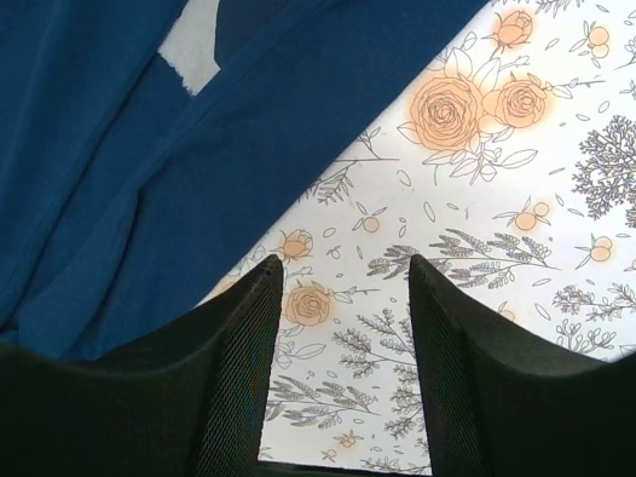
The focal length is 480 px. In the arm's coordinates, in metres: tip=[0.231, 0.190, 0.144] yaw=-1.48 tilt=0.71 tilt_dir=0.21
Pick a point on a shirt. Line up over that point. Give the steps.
Shirt: pixel (108, 104)
Where the gripper would land: (370, 200)
Offset right in the picture ~ -0.154 m
Offset up in the picture ~ 0.056 m
Picture right, in the arm's axes = (cos(yaw), sin(yaw)) = (cos(-1.48), sin(-1.48)) = (0.091, -0.996)
Picture up, in the arm's axes = (-sin(yaw), cos(yaw)) = (0.996, 0.091)
Move = offset right * picture right + offset up * picture up = -0.154 * (0.091, -0.996) + 0.056 * (0.996, 0.091) = (0.042, 0.158) m
Target = tip + move = (0.231, 0.190) + (0.042, 0.158) = (0.273, 0.348) m
Distance to move = sqrt(0.042**2 + 0.158**2) = 0.163 m
Already lined up (within 0.02 m)? 0.163 >= 0.02, so no
